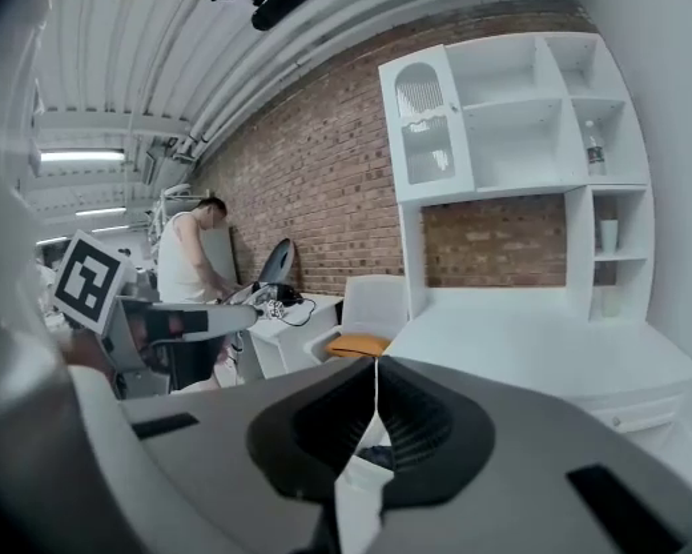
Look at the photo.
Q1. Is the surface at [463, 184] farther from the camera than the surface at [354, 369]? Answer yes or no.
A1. yes

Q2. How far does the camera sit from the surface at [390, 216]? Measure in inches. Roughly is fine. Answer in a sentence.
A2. The z-distance from the camera to the surface at [390, 216] is 43 inches.

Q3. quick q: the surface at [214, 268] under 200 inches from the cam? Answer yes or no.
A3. yes

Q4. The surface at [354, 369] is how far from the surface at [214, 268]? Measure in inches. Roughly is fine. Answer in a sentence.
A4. The real-world distance between the surface at [214, 268] and the surface at [354, 369] is approximately 93 inches.

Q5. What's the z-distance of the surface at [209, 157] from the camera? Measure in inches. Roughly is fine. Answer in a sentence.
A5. The surface at [209, 157] lies at roughly 92 inches from the camera.

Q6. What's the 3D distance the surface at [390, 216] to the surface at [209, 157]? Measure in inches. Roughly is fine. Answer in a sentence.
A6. The direct distance between the surface at [390, 216] and the surface at [209, 157] works out to 111 inches.

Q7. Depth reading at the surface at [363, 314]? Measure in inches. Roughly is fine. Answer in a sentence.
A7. The distance from the camera to the surface at [363, 314] comes out to 49 inches.

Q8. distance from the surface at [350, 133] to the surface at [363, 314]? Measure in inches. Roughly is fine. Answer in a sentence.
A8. From the surface at [350, 133] to the surface at [363, 314] it is 45 inches.

